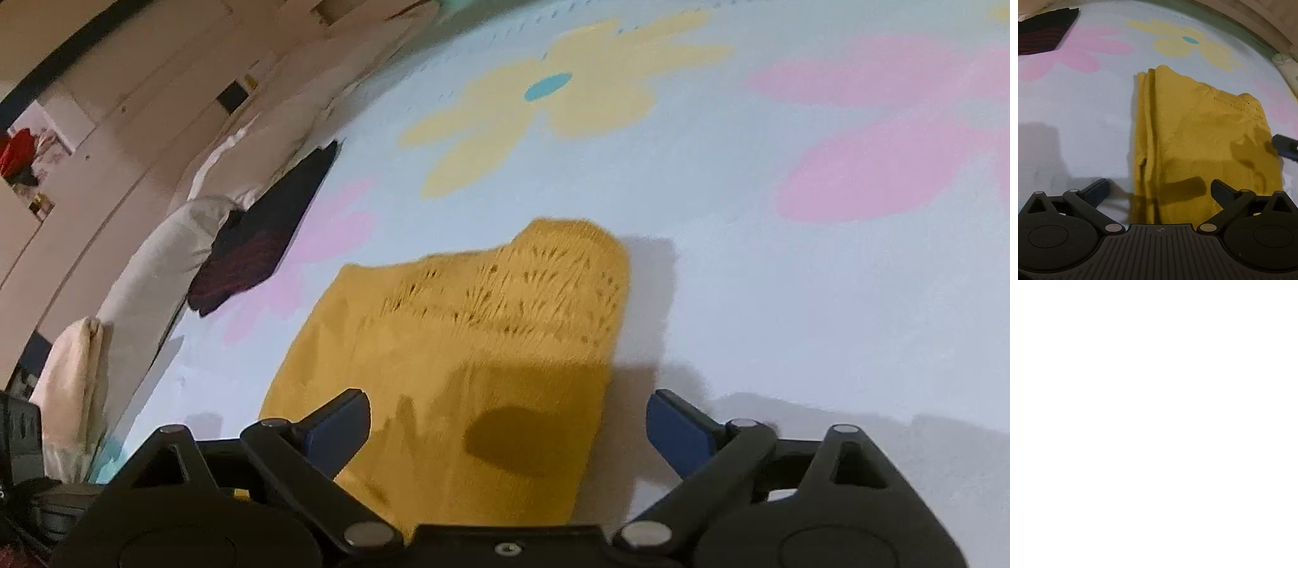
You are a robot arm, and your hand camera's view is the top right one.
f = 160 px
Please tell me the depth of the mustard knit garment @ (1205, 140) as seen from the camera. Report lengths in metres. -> ~0.165 metres
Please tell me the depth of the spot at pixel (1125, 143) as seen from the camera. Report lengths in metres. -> ~0.163 metres
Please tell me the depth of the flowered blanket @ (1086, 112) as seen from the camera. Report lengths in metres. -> ~0.167 metres
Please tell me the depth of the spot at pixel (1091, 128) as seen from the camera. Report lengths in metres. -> ~0.158 metres
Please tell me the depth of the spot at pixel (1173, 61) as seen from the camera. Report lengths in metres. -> ~0.274 metres
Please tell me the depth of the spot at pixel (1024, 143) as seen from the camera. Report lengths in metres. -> ~0.124 metres
